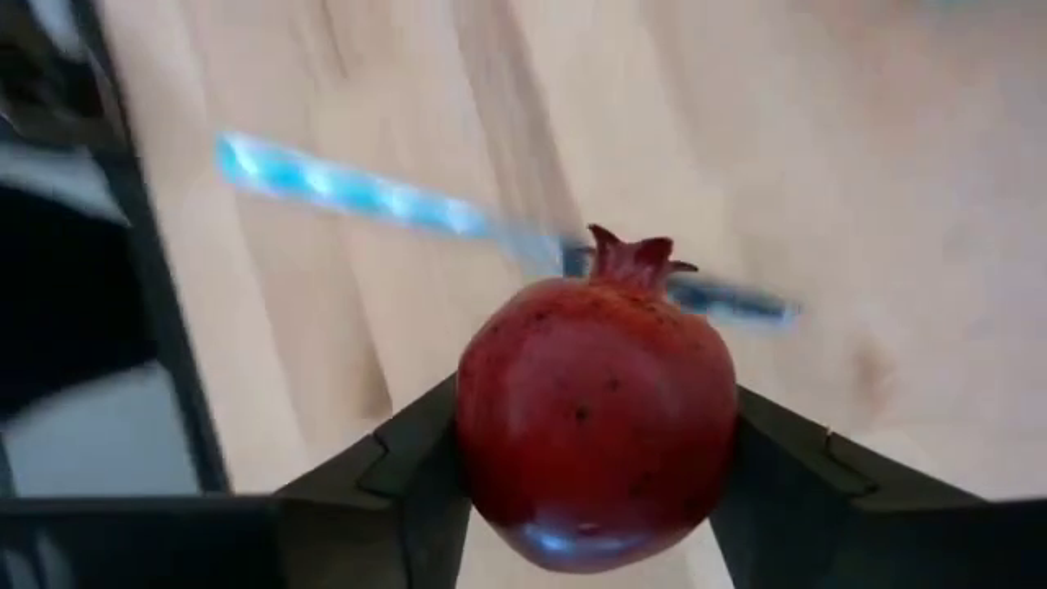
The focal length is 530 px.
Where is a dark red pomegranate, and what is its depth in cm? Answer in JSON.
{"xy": [596, 421], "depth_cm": 7.1}
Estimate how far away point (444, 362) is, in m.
0.203
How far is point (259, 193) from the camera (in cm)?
22.3
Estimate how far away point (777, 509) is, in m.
0.069
